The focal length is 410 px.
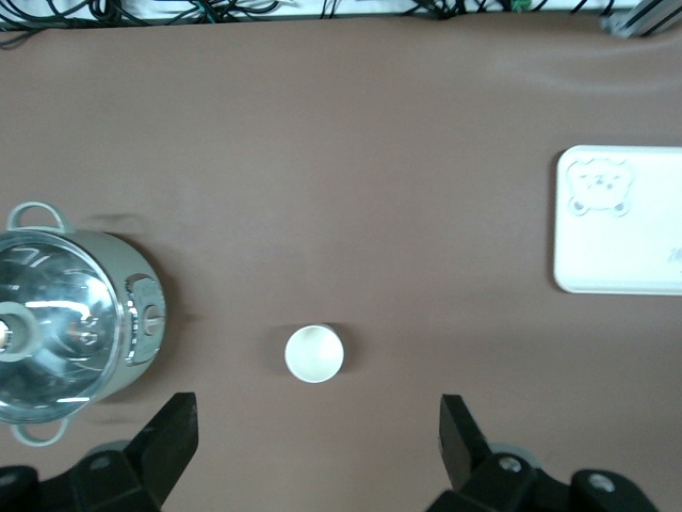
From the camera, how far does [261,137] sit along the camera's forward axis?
63.4 cm

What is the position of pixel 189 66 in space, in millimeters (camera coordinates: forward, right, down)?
(635, -240, -300)

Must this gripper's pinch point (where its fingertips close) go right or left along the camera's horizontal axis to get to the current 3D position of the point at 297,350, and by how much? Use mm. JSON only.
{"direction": "left", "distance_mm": 54}

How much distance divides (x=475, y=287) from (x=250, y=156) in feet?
1.310

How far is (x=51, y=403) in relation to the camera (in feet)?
1.754

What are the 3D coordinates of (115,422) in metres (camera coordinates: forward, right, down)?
(0.643, -0.359, 0.255)

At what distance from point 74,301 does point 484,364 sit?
0.599 meters

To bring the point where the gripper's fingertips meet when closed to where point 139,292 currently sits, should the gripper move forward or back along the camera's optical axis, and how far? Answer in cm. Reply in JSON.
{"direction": "forward", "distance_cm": 37.8}

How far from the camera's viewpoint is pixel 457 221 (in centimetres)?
63.1

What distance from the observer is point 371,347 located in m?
0.636

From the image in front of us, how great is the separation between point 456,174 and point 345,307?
0.869 feet

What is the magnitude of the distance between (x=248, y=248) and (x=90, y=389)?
280 mm

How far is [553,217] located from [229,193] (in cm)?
49.8

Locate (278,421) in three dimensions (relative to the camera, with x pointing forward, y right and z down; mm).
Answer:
(639, -102, 250)

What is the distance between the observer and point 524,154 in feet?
2.060

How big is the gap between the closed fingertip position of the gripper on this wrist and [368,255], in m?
0.477

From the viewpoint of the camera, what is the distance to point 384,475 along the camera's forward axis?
0.637 metres

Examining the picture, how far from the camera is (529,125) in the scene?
0.627 metres

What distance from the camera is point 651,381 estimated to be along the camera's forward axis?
0.629 meters

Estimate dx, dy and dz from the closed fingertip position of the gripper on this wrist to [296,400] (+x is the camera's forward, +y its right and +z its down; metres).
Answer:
(0.474, -0.063, 0.154)

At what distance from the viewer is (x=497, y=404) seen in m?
0.633

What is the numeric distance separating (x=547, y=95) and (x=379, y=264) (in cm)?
36.3
